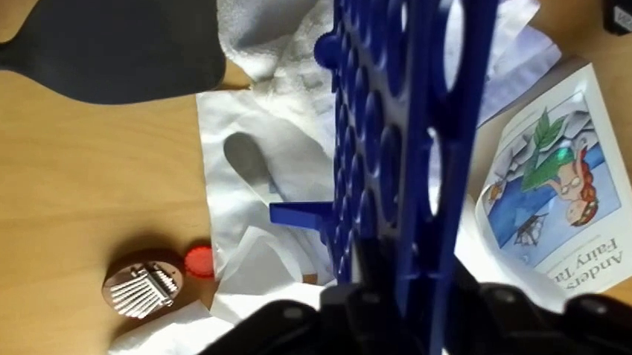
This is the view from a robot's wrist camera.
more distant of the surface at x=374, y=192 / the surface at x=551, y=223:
the surface at x=551, y=223
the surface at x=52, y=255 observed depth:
0.440 m
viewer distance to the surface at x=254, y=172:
0.417 m
